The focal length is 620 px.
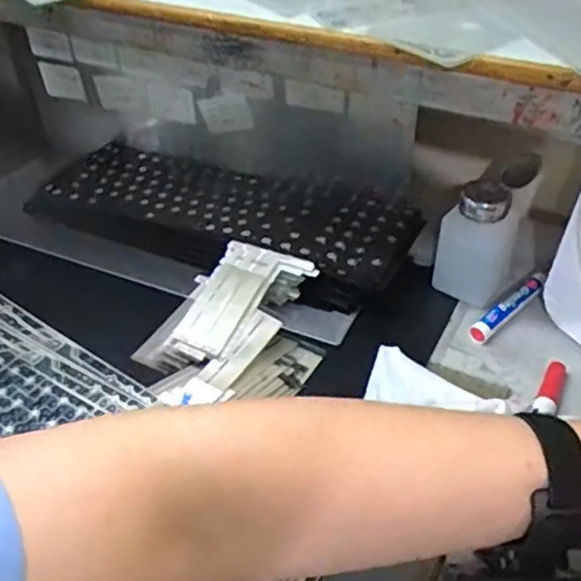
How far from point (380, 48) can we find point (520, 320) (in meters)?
0.279

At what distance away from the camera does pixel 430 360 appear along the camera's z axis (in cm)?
50.4

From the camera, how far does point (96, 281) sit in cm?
60.5

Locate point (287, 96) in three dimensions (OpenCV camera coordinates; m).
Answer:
(-0.003, -0.192, 0.616)

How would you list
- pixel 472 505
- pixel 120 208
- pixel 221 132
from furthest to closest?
pixel 221 132, pixel 120 208, pixel 472 505

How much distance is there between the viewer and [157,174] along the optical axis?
2.160ft

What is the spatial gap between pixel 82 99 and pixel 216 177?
194mm

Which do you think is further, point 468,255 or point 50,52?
point 50,52

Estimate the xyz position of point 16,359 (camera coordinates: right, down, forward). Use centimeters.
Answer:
(-21.5, 5.4, 48.7)

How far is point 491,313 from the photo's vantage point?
1.721ft

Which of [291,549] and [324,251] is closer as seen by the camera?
[291,549]

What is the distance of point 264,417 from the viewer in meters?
0.274

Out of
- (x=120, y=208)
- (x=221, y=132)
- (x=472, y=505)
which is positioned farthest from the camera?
(x=221, y=132)

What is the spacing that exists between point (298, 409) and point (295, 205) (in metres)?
0.362

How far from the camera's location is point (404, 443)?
11.21 inches

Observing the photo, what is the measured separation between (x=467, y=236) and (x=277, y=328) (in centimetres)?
18.1

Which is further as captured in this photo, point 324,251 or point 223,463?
point 324,251

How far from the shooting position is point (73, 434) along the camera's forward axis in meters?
0.264

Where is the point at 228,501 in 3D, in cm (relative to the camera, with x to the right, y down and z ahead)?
(-2.6, 8.9, 26.1)

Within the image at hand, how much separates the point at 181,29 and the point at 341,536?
1.149ft

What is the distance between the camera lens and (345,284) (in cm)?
53.3

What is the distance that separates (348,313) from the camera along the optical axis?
54.0cm

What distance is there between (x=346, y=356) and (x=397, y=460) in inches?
9.20
